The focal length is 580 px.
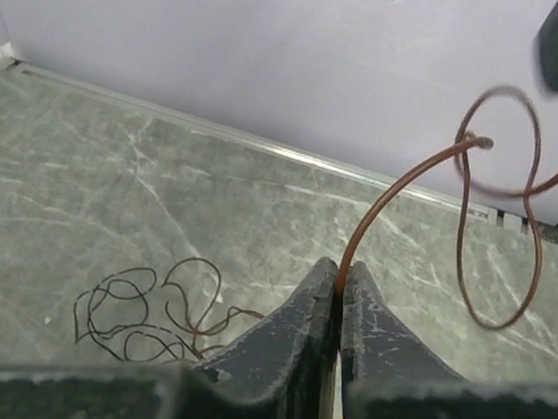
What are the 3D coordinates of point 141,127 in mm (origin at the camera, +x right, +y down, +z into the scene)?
(-147, -90, 657)

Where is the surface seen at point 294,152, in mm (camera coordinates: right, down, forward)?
(20, -65, 657)

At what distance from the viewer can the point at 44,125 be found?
645 mm

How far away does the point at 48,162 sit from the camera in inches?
23.98

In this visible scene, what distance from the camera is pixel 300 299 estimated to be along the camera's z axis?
115 millimetres

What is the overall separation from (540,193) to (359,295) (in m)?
0.588

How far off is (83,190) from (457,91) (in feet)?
1.271

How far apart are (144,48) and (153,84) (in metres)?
0.047

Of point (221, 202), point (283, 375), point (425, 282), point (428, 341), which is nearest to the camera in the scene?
point (283, 375)

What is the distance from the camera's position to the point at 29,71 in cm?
71.8

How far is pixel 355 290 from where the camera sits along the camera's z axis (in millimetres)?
118

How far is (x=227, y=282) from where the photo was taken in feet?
1.721

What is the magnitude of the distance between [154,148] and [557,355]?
455mm

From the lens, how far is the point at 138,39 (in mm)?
678

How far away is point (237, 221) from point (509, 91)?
305 mm

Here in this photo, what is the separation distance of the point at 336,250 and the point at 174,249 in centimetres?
15.1

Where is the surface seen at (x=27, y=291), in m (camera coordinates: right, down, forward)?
(-0.203, 0.068, 0.505)

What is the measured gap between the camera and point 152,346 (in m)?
0.477

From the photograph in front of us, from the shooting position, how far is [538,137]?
58.2cm

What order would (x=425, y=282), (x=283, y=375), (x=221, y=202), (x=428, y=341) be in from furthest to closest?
(x=221, y=202), (x=425, y=282), (x=428, y=341), (x=283, y=375)

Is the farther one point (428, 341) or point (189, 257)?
point (189, 257)

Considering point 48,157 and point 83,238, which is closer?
point 83,238
